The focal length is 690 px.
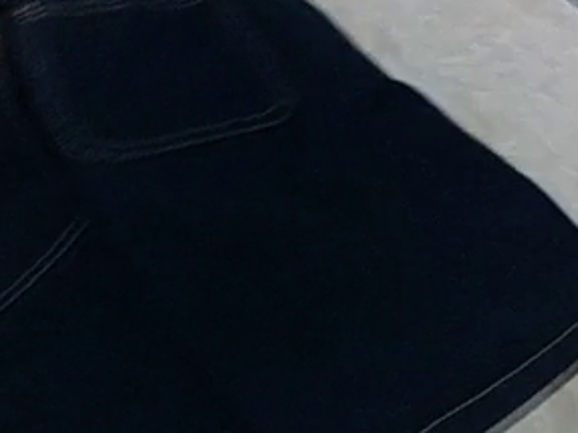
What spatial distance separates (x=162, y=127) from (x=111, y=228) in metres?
0.058

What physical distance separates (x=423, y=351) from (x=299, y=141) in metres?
0.125

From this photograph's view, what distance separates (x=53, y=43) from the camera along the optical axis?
1.141ft

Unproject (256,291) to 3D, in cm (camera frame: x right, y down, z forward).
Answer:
(-1.5, 3.4, 31.5)

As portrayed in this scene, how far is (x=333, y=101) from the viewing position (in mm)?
364

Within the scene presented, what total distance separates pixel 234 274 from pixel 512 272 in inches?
5.13

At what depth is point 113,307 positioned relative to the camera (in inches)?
12.63

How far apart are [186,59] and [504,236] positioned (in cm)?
19.1

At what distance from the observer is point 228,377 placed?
0.300m

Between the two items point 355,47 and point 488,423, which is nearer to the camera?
point 488,423

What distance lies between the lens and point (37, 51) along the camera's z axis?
0.342 m

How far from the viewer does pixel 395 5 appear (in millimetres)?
399

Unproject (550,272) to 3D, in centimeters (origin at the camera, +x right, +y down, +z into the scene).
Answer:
(12.4, 2.6, 30.9)

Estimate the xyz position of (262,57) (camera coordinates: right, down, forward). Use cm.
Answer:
(-1.5, -8.9, 37.7)

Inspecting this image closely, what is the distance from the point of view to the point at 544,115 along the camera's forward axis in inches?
14.17

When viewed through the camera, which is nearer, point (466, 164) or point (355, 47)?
point (466, 164)

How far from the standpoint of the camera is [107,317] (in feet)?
1.046

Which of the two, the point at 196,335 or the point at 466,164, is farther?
the point at 466,164

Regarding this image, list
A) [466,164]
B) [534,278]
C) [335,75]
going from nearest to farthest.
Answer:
1. [534,278]
2. [466,164]
3. [335,75]

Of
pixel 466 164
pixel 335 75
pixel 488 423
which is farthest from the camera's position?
pixel 335 75

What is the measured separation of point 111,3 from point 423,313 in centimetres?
24.7

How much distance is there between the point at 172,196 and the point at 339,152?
88 mm

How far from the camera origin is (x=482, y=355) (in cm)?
29.4
